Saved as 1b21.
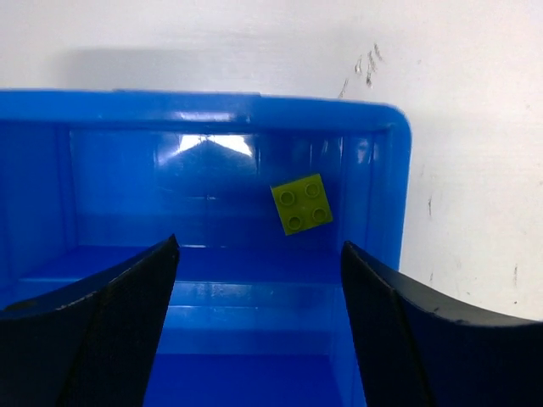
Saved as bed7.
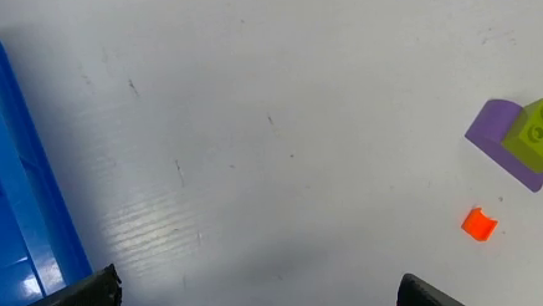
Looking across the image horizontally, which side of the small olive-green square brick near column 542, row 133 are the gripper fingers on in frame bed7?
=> left
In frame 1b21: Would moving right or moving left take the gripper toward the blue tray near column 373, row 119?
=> right
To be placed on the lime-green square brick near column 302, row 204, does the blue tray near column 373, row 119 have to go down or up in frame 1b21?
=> down
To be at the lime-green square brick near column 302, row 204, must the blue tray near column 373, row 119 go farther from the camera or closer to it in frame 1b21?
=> farther
